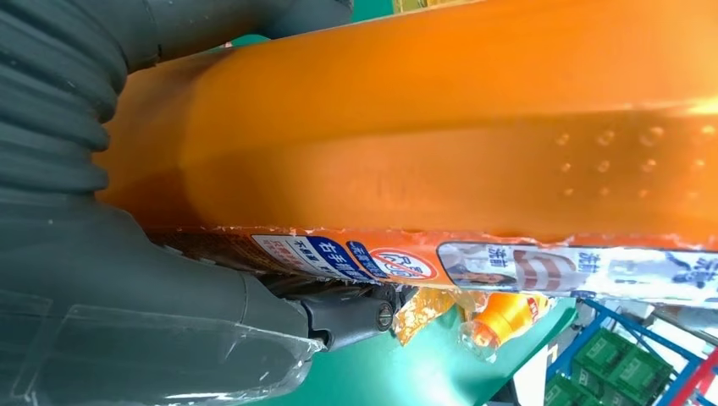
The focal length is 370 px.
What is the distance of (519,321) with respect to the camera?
1.638ft

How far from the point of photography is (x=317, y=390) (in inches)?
16.32

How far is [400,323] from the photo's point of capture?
44.6 cm
